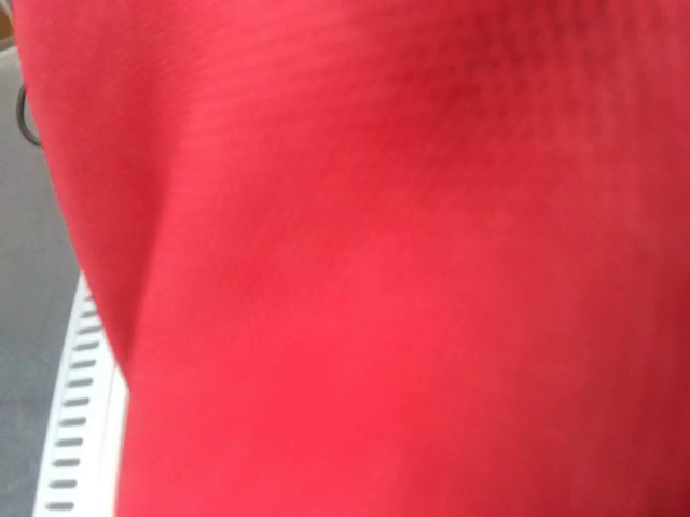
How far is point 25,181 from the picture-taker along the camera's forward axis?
398 millimetres

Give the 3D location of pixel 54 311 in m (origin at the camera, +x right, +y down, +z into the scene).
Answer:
(-0.173, 0.032, 0.310)

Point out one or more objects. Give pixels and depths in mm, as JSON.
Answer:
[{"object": "slotted white rail", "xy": [76, 431], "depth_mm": 259}]

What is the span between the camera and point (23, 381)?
0.940ft

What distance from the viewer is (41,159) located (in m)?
0.407

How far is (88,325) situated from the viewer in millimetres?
296

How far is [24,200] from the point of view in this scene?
38.3cm

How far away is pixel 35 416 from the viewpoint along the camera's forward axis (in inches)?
10.66

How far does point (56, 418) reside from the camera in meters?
0.267

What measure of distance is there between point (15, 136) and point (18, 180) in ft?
0.232

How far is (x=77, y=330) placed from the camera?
296 millimetres

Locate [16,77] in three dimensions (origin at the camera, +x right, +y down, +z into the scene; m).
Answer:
(-0.341, -0.193, 0.515)
